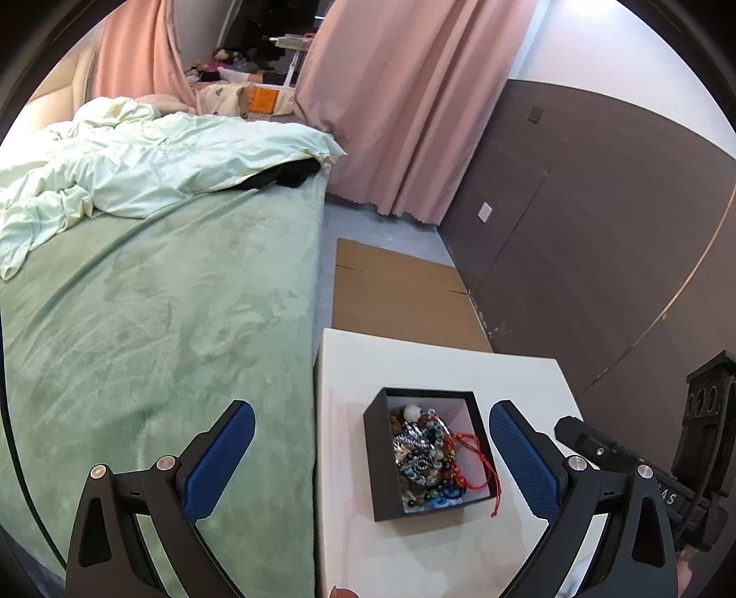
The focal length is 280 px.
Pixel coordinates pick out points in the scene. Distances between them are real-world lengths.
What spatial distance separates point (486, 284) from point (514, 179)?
529 millimetres

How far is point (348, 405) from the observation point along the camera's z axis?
284mm

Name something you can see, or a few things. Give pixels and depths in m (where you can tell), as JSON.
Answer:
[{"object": "red cord bracelet", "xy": [474, 465]}, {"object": "white table", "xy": [506, 373], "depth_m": 0.396}, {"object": "black jewelry box", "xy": [430, 453], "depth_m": 0.234}]

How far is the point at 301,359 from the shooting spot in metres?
0.312

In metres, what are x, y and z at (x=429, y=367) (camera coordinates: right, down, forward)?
(0.076, 0.062, 0.356)

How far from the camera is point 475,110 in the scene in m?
1.144

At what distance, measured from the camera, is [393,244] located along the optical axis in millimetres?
1479

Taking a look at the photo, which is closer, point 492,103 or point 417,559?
point 417,559

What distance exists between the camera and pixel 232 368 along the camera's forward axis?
268mm

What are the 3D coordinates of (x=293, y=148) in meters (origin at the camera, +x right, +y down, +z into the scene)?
(-0.193, -0.430, 0.601)

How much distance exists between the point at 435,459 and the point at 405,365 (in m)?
0.135

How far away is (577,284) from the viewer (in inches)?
29.24

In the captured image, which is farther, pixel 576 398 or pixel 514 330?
pixel 514 330

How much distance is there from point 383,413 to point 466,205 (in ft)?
5.069

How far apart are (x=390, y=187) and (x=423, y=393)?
1.469 meters

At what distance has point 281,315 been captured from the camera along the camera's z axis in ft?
1.118

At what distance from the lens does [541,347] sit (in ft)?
2.854
